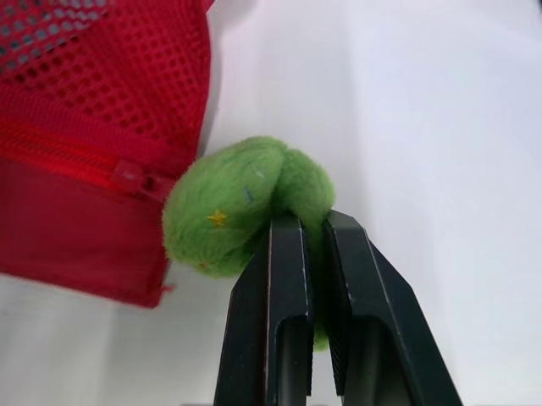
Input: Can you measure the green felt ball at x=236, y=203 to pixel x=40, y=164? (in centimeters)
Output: Approx. 7.8 centimeters.
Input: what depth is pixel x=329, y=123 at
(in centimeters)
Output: Approx. 16.3 centimeters.
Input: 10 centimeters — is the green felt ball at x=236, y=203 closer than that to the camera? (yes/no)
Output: Yes.
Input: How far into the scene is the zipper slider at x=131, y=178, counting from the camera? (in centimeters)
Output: Approx. 11.6 centimeters.
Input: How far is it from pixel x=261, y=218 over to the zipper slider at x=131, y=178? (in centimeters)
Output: Approx. 5.5 centimeters.
